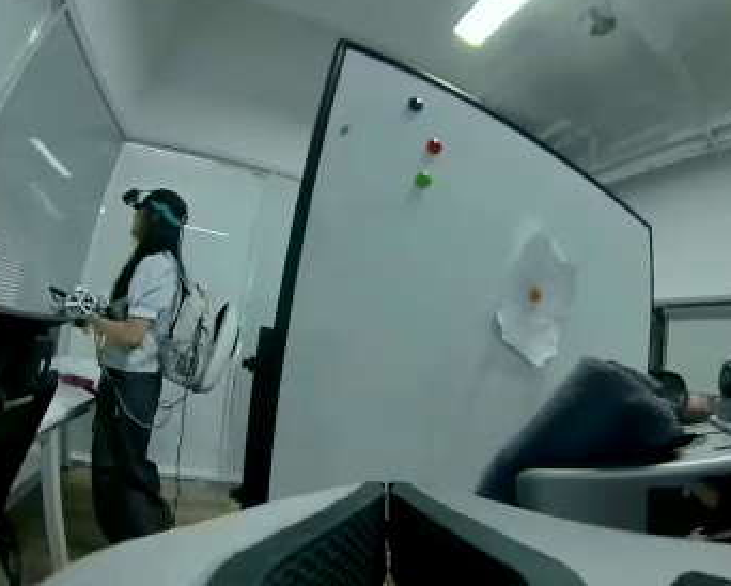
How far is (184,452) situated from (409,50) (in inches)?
146.78

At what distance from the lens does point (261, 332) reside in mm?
457

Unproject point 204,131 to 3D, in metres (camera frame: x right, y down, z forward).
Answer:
(-1.243, -1.266, 2.288)

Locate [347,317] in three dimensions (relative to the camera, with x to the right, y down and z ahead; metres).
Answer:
(-0.029, 0.039, 0.513)

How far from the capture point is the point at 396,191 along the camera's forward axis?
57.2 cm

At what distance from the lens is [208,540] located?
0.06 m

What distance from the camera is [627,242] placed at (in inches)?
34.22

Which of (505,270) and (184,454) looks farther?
(184,454)

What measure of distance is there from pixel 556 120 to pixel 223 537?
389.6 cm

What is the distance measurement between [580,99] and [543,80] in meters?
0.41

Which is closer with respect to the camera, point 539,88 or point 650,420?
point 650,420

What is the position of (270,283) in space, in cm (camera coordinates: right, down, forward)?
(-72.5, -8.0, 243.1)

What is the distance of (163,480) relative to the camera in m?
1.82

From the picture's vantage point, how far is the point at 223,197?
235.6cm

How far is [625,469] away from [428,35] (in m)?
3.25

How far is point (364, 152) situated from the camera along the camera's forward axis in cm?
55.9

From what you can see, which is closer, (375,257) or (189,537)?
(189,537)

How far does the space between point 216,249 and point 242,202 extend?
411mm

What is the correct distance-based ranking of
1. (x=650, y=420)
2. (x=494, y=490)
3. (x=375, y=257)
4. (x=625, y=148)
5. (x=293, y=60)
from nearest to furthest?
(x=650, y=420), (x=494, y=490), (x=375, y=257), (x=625, y=148), (x=293, y=60)

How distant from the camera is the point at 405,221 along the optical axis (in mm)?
571

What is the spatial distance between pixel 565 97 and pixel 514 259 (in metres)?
3.05

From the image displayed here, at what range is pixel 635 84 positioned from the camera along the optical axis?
204.2 cm

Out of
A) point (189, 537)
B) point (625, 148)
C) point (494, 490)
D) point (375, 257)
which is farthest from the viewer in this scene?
point (625, 148)
